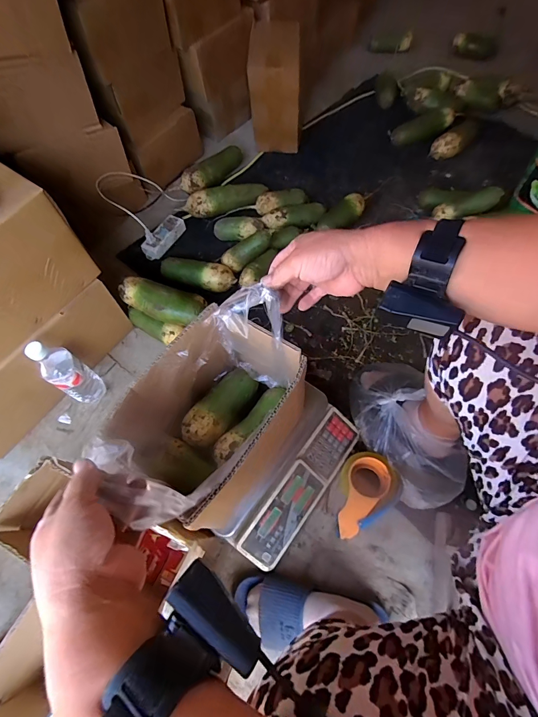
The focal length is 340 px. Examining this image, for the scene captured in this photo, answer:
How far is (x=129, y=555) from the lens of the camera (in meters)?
0.267

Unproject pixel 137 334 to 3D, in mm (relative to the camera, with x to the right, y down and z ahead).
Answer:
(-334, -60, 869)

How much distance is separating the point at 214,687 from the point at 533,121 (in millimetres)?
1422

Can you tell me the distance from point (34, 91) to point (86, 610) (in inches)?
36.71

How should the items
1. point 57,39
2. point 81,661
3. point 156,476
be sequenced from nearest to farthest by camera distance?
point 81,661, point 156,476, point 57,39

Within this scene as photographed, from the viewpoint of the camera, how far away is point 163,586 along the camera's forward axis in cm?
61.2

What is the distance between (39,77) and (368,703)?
105.3 centimetres

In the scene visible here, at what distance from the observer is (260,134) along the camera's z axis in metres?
1.045

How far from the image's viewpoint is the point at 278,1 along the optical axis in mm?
872

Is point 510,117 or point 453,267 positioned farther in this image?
point 510,117

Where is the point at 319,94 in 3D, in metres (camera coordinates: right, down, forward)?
(0.164, -0.857, 1.112)

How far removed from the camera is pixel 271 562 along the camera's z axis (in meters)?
0.614

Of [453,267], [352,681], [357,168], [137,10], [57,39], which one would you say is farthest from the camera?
[357,168]

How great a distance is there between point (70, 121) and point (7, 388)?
0.604 metres

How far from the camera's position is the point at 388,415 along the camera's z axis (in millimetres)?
690

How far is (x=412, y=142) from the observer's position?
100.0cm

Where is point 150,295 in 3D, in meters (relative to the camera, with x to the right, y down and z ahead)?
(-0.267, -0.141, 0.769)

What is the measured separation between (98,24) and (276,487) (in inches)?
40.52

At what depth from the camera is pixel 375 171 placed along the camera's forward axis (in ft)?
3.300

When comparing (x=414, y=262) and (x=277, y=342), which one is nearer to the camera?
(x=414, y=262)

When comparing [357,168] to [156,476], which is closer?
[156,476]

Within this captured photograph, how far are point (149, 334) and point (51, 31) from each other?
1.999 ft

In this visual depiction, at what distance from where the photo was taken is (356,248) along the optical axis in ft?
1.084
